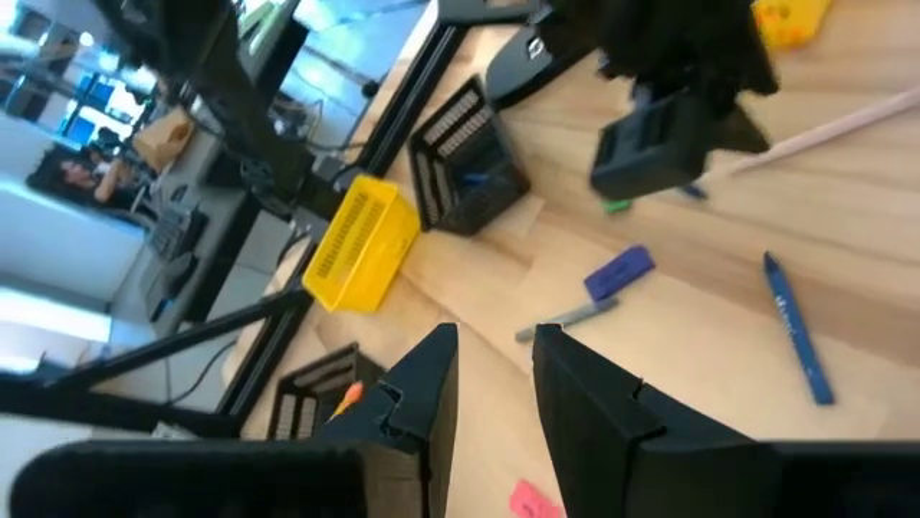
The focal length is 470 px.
> Would you be wrong to say the blue crayon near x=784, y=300 is in neither the centre nor the left of the picture?
no
> Does dragging the blue crayon rightward take it away from the middle of the image?
yes
